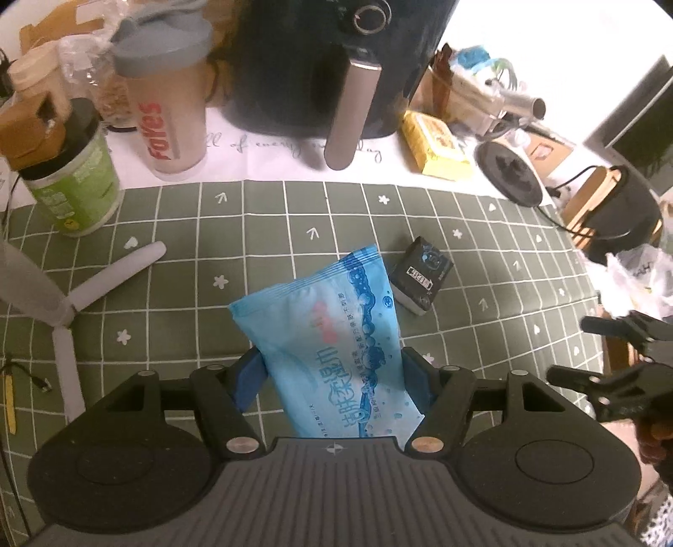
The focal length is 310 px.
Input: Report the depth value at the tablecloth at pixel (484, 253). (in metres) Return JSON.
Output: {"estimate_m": 0.387}
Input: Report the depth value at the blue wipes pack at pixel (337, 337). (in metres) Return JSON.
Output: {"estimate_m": 0.138}
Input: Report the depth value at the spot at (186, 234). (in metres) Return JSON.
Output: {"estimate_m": 0.292}
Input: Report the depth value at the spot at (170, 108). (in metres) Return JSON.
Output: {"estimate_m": 0.223}
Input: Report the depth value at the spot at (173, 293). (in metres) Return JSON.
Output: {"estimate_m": 0.265}
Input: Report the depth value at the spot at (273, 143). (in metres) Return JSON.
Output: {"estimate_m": 0.372}
